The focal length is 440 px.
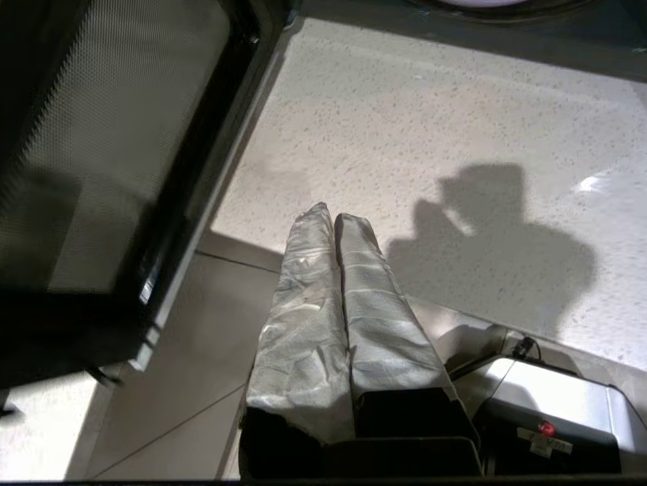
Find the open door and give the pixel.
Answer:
(60,169)

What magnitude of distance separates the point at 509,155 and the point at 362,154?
137 millimetres

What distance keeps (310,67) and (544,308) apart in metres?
0.330

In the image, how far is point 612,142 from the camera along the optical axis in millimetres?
417

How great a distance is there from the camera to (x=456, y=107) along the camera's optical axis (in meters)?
0.442

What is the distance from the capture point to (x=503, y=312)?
1.350ft

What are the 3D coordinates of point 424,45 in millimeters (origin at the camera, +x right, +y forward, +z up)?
(101, 454, 199)

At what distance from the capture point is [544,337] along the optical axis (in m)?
0.405

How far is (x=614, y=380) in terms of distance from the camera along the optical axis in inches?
15.73

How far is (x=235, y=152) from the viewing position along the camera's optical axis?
45.2 centimetres

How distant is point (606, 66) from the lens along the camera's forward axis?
0.405 metres

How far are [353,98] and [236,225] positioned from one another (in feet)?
0.586

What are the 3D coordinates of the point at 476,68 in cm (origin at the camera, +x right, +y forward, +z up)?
(14.9, 44.3, 17.0)

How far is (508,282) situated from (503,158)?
0.384 feet

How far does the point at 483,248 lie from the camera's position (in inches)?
16.58
